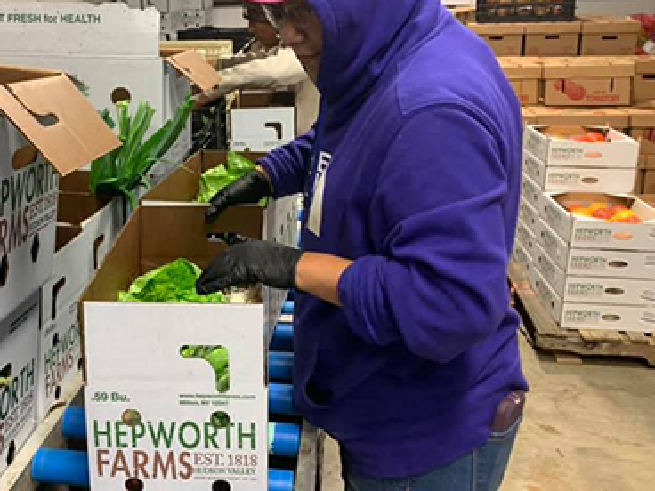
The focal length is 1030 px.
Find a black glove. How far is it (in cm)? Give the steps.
Location: (251, 267)
Edge pixels: (198, 280), (299, 257)
Size in pixels = sqrt((299 - 198)^2 + (280 - 257)^2) = 104 px
True size ≈ 15.7 cm
Distance = focal length * true size / size in pixels = 1030 * 15.7 / 104 = 155.5 cm
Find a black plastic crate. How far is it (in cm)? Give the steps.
Location: (527, 4)
Edge pixels: (476, 6), (575, 2)
Size in pixels = sqrt((575 - 476)^2 + (6 - 2)^2) = 99 px
True size ≈ 47.9 cm
Distance = focal length * true size / size in pixels = 1030 * 47.9 / 99 = 498.4 cm
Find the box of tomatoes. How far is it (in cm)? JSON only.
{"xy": [607, 221], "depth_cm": 319.6}
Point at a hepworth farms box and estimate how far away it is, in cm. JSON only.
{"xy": [175, 376], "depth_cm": 149.0}
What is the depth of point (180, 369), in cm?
148.6
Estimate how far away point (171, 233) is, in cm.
182.0
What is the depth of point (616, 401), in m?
3.06
